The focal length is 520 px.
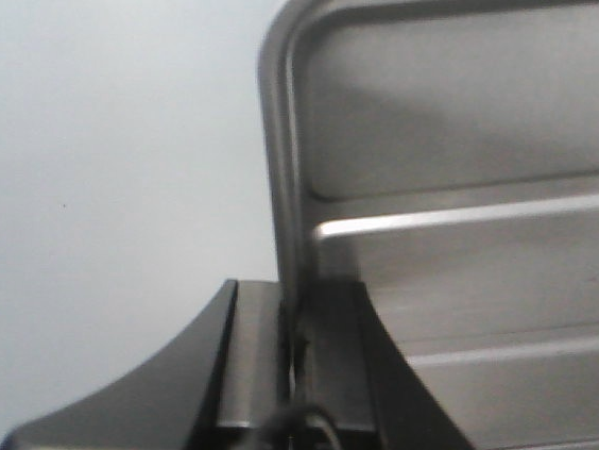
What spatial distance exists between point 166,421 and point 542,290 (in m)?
0.10

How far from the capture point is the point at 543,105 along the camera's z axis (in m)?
0.11

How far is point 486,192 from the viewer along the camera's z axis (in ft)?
0.37

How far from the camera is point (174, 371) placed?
7.8 centimetres

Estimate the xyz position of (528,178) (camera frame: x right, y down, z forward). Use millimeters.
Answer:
(49, -10, 114)

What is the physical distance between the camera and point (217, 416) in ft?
0.25

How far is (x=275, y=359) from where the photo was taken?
0.09m

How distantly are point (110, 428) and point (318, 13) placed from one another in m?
0.07

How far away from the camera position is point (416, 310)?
0.421ft

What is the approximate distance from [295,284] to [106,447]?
56 millimetres

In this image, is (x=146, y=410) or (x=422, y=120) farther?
(x=422, y=120)

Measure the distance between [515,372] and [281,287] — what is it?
0.07 m

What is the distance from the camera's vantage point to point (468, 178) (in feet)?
0.37

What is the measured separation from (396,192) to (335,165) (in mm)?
15

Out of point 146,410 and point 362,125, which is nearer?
point 146,410

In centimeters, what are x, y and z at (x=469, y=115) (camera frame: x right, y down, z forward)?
(3.4, -2.2, 10.6)

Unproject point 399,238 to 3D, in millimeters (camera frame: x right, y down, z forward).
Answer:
(21, 3, 113)

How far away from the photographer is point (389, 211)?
0.365 feet

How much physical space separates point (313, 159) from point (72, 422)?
0.06 meters

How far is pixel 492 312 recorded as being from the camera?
13.1 cm
